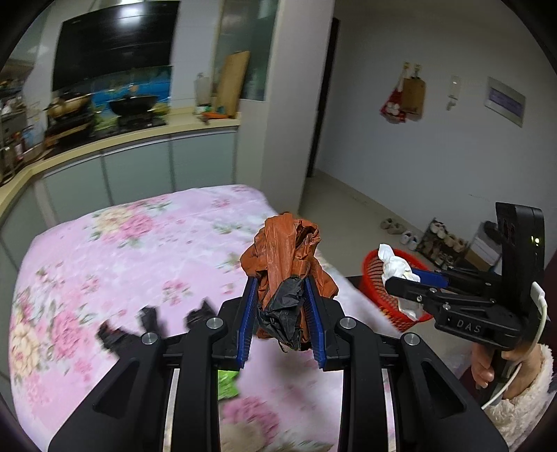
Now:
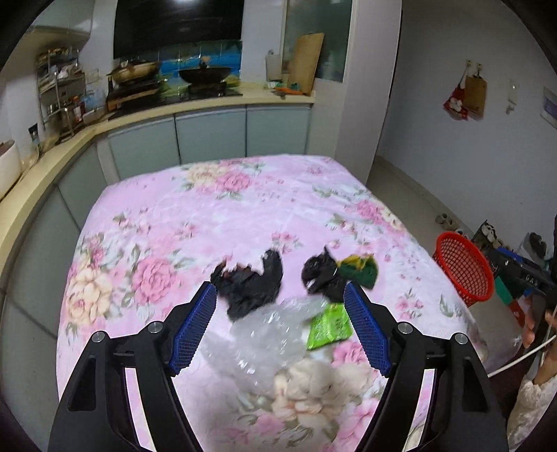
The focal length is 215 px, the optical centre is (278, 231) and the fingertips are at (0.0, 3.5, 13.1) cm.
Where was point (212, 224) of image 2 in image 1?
[112, 276]
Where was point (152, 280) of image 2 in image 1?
[65, 335]
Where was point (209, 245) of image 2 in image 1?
[108, 299]
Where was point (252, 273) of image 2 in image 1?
[123, 335]
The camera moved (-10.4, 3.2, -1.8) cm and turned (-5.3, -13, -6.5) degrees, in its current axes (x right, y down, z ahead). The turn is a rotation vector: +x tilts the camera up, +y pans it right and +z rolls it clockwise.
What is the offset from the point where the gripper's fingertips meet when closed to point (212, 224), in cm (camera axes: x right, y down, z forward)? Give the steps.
Match in image 1: (112, 276)
Lens distortion: too large to triangulate
Depth ≈ 35.9 cm
Right of the camera ≈ -11.3 cm
Down from the camera ≈ -1.2 cm
Offset = (right, down, depth) - fingertips = (-11.3, -1.2, 35.9) - (0.0, 3.5, 13.1) = (-11.3, -4.7, 22.8) cm
Between the fingers? no
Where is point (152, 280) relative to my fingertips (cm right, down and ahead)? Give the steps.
Match in image 1: (65, 335)
Lens distortion: too large to triangulate
Depth ≈ 26.4 cm
Right of the camera ≈ -18.0 cm
Down from the camera ≈ 7.0 cm
Offset = (right, down, depth) - fingertips = (-18.0, 7.0, 26.4) - (0.0, 3.5, 13.1) = (-18.0, 3.5, 13.3) cm
Between the fingers? no
